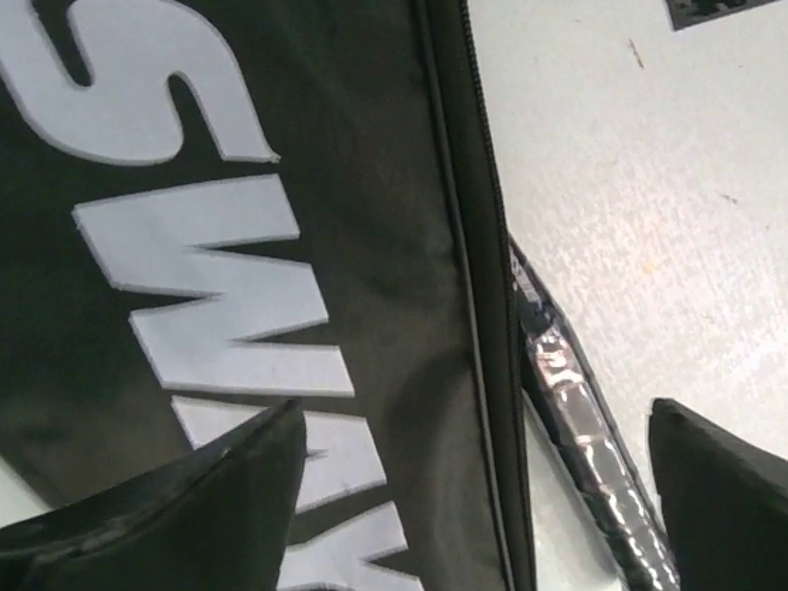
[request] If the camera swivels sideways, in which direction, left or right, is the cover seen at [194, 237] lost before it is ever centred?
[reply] right
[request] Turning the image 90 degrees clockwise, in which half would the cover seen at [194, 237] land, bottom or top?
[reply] top
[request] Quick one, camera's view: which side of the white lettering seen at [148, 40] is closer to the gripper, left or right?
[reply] right
